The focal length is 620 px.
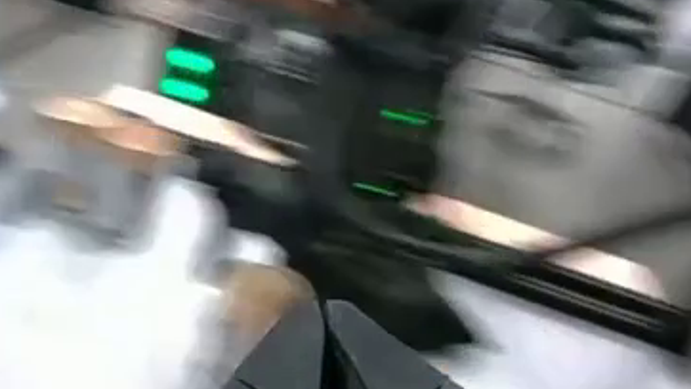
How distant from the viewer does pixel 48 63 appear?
263.1cm

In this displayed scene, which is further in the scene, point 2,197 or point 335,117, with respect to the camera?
point 2,197

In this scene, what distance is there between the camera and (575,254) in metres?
0.744

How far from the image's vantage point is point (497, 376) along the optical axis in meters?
0.608

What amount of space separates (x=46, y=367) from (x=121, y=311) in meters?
0.085

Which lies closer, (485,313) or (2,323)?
(2,323)

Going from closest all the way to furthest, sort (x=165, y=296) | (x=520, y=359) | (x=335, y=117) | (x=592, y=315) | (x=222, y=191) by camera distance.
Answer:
(x=335, y=117) → (x=222, y=191) → (x=165, y=296) → (x=520, y=359) → (x=592, y=315)

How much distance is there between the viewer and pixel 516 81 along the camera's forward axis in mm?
4222

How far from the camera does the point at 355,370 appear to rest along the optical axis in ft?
0.262

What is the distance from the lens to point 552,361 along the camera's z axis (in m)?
0.656

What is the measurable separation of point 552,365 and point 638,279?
24.1 centimetres

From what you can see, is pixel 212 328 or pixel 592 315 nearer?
pixel 212 328

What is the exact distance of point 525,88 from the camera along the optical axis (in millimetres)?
4196

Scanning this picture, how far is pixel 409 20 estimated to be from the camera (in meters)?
0.386

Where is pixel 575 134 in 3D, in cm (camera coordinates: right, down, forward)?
(137.3, -35.8, 395.7)

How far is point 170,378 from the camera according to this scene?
1.575 ft

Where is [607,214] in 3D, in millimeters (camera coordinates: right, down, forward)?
(1250, 102, 3149)

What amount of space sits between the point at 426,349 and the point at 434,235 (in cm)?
18.5

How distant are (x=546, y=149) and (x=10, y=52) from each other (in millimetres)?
2806

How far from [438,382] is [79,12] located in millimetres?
3594

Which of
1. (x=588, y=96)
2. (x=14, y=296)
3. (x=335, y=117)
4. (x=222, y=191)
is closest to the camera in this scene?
(x=335, y=117)

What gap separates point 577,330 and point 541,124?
3.340 m

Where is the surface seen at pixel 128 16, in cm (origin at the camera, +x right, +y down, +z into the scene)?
(-120.9, -99.4, 336.6)
